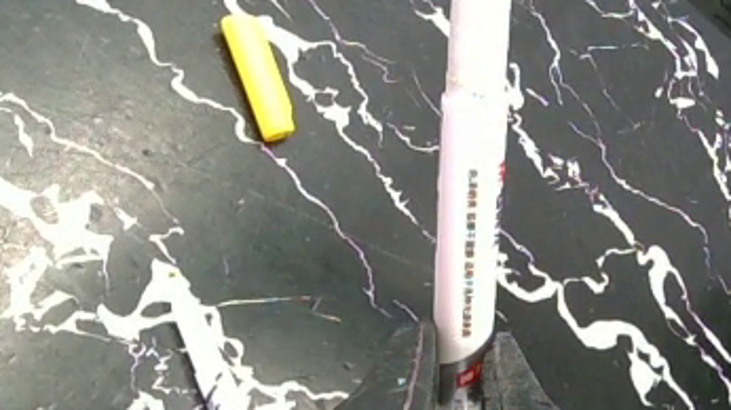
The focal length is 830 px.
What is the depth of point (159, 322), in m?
0.25
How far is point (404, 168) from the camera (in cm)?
30.6
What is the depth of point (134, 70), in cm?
26.0
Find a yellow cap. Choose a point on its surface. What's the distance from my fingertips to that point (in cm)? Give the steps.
Where the fingertips would meet: at (459, 354), depth: about 14.9 cm
Yellow cap: at (246, 41), depth: about 27.2 cm
Ahead = object depth - fingertip depth = 27.2 - 14.9 = 12.3 cm
Right of the fingertips: about -7.1 cm
Down from the fingertips: about -8.7 cm
Straight-line distance = sqrt(ahead^2 + right^2 + down^2) = sqrt(12.3^2 + (-7.1)^2 + (-8.7)^2) = 16.7 cm
